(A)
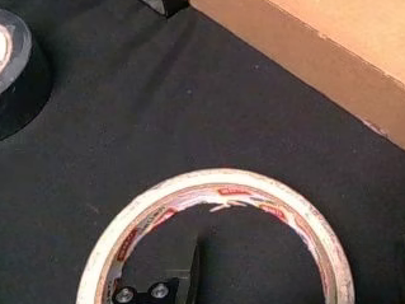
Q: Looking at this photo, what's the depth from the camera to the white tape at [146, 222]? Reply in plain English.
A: From where the picture was taken, the white tape at [146, 222] is about 19.8cm away.
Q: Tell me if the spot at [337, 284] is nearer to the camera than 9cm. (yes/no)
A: no
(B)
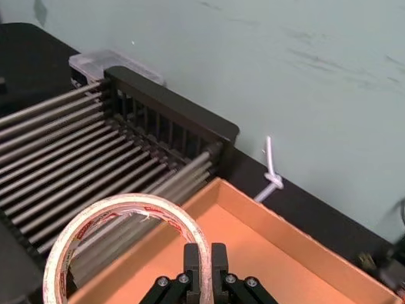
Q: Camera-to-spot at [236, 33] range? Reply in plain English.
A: The z-distance from the camera to the spot at [236, 33] is 38.2cm.
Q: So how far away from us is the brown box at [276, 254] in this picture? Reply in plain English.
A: Looking through the camera, the brown box at [276, 254] is about 32.1cm away.
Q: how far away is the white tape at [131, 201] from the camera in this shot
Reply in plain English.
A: The distance from the camera to the white tape at [131, 201] is 18.6cm.
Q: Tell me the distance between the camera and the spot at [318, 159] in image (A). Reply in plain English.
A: The depth of the spot at [318, 159] in image (A) is 20.2cm.
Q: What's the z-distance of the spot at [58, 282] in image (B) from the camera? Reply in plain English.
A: The camera is separated from the spot at [58, 282] in image (B) by 15.8cm.
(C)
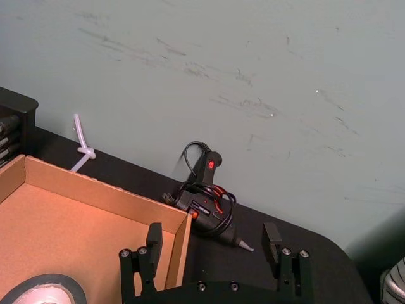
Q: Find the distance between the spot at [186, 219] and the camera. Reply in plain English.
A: Along the camera's viewing axis, the spot at [186, 219] is 28.9cm out.
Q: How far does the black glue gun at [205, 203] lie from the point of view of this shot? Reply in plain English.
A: Measured from the camera, the black glue gun at [205, 203] is 32.0cm away.
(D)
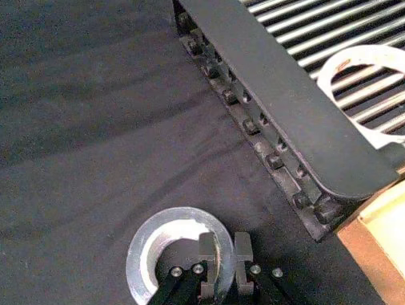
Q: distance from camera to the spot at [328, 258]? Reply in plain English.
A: From where the picture was taken, the spot at [328, 258] is about 18.7cm away.
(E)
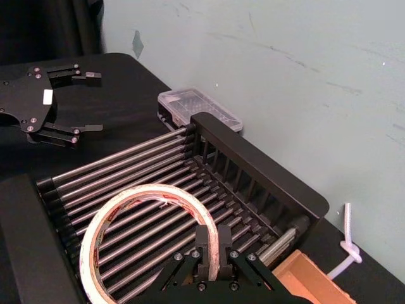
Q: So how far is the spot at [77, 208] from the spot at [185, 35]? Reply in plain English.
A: The spot at [77, 208] and the spot at [185, 35] are 37.9cm apart.
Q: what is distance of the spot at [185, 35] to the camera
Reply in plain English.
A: The camera is separated from the spot at [185, 35] by 49.8cm.
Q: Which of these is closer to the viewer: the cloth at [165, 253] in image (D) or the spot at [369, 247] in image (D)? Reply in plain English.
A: The nearer to the camera, of the cloth at [165, 253] in image (D) and the spot at [369, 247] in image (D), is the spot at [369, 247] in image (D).
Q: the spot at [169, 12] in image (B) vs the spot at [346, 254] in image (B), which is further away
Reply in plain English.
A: Looking at the spot at [169, 12] in image (B) and the spot at [346, 254] in image (B), the one further back is the spot at [169, 12] in image (B).
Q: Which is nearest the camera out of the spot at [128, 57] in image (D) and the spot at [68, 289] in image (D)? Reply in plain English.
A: Measured from the camera, the closer of the spot at [128, 57] in image (D) and the spot at [68, 289] in image (D) is the spot at [68, 289] in image (D).
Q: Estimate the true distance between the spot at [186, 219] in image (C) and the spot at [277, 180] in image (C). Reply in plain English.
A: The segment joining the spot at [186, 219] in image (C) and the spot at [277, 180] in image (C) has a length of 17.4cm.
